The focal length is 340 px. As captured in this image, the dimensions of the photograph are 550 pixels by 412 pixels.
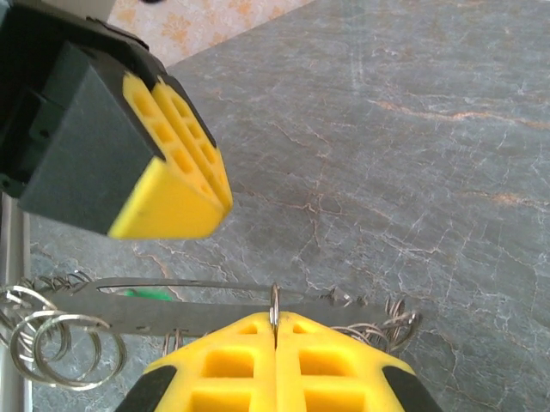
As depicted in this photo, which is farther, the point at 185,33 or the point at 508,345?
the point at 185,33

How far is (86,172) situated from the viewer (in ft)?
0.36

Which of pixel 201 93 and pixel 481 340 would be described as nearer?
pixel 481 340

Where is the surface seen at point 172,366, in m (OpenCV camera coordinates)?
(-0.020, 0.031, 0.064)

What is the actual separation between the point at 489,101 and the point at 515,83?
41 millimetres

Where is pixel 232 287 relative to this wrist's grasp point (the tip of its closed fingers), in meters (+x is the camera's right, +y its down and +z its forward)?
(-0.034, 0.027, 0.151)

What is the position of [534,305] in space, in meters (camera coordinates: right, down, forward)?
(0.152, 0.061, 0.198)

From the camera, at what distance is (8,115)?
0.11m

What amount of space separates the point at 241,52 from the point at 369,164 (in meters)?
0.36

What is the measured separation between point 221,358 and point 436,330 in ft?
0.57

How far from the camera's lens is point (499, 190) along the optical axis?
259mm

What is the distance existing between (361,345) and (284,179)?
0.26 meters

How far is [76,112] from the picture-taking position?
0.11 m

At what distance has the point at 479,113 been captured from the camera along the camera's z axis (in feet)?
1.07

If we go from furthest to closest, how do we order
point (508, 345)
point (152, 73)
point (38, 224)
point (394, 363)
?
point (38, 224) → point (508, 345) → point (152, 73) → point (394, 363)

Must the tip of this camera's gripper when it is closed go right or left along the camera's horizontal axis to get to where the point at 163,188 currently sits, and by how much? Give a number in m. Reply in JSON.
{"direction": "left", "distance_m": 0.039}

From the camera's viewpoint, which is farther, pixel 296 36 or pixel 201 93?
pixel 296 36

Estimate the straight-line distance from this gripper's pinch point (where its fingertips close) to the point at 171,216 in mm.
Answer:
57

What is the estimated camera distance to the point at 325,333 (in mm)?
77

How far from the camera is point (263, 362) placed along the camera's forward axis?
0.07 metres

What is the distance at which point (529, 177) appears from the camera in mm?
261

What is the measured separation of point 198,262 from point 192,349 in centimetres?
21.2

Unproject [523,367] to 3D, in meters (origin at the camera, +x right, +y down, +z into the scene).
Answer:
(0.131, 0.088, 0.178)

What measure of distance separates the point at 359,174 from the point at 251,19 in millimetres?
524

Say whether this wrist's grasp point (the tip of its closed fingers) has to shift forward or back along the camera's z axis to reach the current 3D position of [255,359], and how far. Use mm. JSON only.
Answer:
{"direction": "back", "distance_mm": 24}

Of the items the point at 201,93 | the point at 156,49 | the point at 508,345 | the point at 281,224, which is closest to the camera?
the point at 508,345

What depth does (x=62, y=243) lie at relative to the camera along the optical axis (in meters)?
0.33
